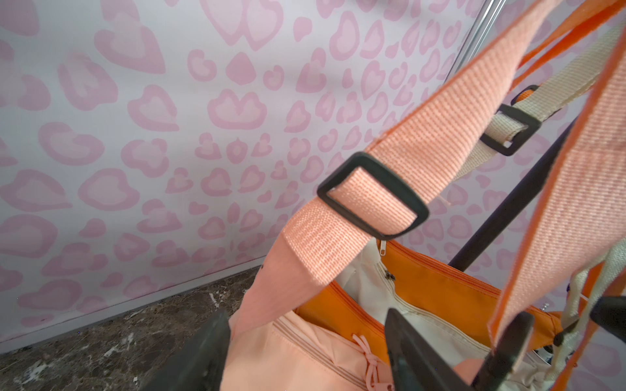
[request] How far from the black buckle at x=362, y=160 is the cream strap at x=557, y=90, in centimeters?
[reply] I get 17.1 cm.
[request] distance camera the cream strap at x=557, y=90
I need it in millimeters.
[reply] The camera is 150 mm from the cream strap at x=557, y=90.
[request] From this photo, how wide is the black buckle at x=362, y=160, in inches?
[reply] Just about 1.2 in.
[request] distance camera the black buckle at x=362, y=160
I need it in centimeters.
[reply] The camera is 8.8 cm from the black buckle at x=362, y=160.
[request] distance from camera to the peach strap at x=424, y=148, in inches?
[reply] Roughly 3.3 in from the viewpoint.
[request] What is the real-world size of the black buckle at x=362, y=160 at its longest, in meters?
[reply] close to 0.042 m
